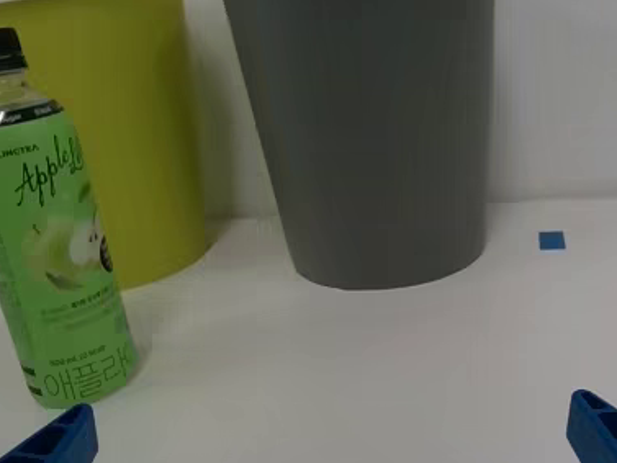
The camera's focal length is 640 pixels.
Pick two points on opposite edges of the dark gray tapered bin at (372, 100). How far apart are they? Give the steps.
Real size ≈ 16.5 cm
Opposite edges: (258, 131), (490, 97)
Size in pixels = √((490 − 258)² + (131 − 97)²) = 234 px
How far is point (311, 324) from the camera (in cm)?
42.5
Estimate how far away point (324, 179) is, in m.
0.436
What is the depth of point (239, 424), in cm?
33.1
